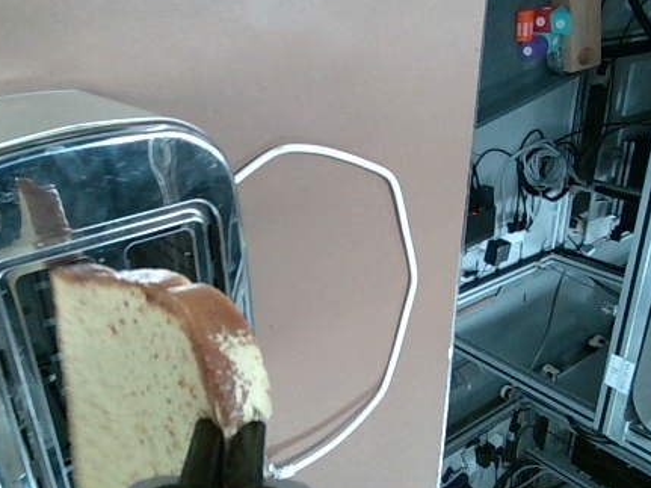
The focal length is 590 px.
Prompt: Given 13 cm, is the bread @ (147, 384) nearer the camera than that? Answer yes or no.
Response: no

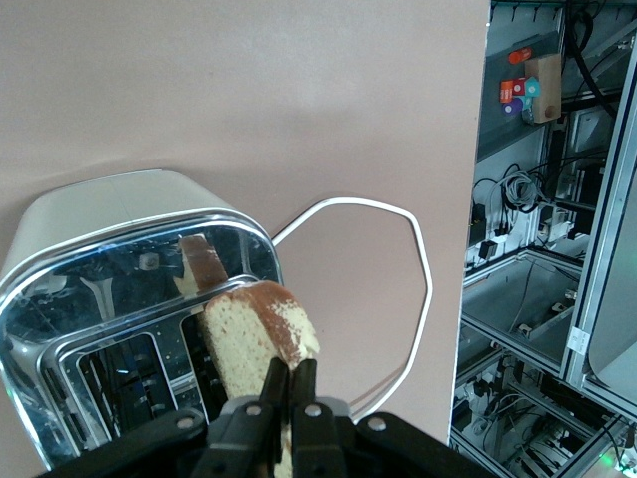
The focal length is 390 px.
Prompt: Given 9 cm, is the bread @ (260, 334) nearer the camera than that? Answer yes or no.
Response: no

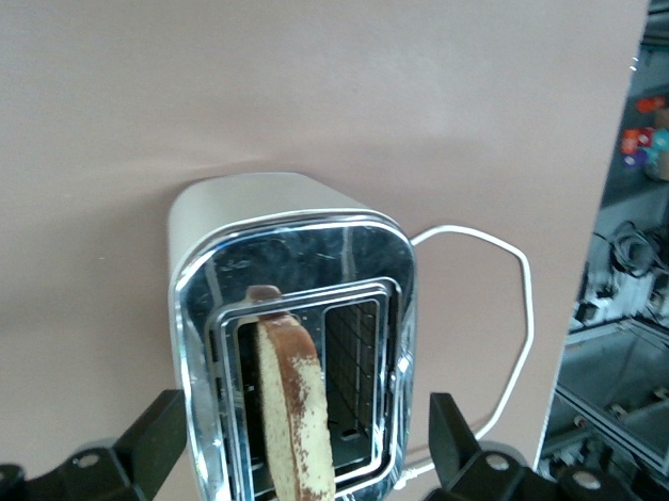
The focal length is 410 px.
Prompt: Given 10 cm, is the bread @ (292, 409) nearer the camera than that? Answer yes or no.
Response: no

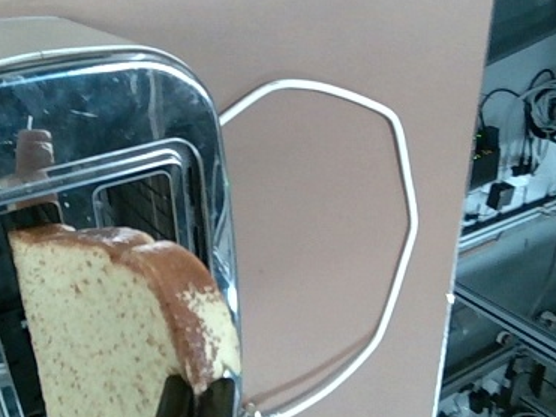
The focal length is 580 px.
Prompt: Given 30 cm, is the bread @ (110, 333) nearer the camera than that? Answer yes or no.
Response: yes

